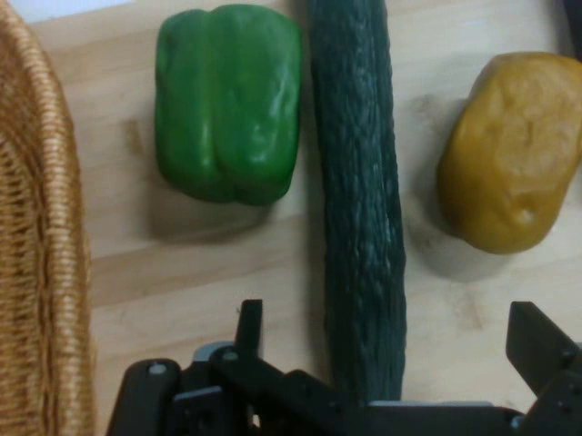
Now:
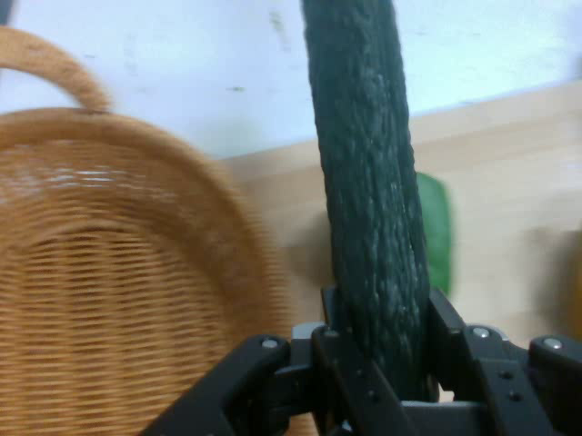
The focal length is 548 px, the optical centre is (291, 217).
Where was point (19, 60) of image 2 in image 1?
out of view
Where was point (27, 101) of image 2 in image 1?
out of view
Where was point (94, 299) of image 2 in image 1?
out of view
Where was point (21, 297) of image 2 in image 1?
out of view
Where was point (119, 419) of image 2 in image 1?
out of view
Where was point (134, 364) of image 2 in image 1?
out of view
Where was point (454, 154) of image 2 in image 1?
hidden
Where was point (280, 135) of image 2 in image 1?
out of view
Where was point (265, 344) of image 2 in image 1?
on the gripper
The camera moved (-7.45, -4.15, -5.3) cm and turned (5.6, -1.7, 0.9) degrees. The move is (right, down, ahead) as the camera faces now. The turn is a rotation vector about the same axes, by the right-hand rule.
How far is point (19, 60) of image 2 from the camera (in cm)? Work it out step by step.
In image 1: out of view, so can't triangulate
Estimated depth ≈ 27.6 cm
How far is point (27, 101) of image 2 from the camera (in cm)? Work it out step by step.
In image 1: out of view, so can't triangulate
Estimated depth ≈ 39.2 cm
